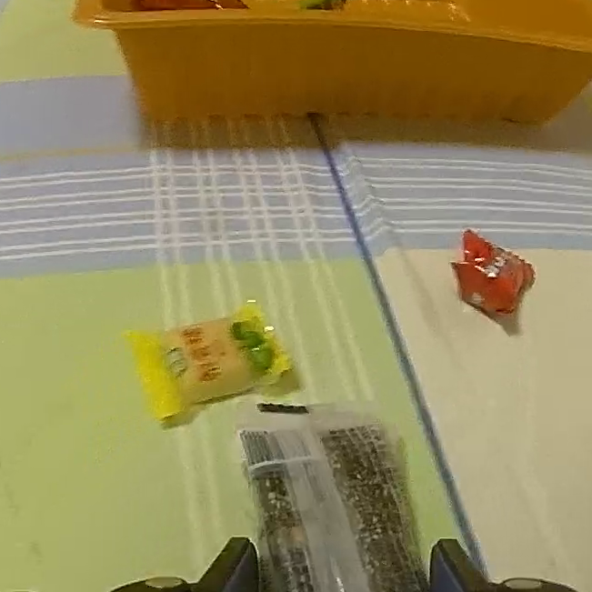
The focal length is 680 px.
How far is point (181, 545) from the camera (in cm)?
17.4
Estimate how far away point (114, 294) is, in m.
0.221
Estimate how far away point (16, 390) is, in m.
0.191
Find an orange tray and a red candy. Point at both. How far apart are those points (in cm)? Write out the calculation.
Orange tray: at (463, 25), depth ≈ 25.7 cm
Red candy: at (493, 279), depth ≈ 23.5 cm
Difference across the image ≈ 11.6 cm
Depth difference = 25.7 - 23.5 = 2.2 cm
Straight-line distance = √(difference across the image² + depth difference²) = √(11.6² + 2.2²) = 11.8 cm
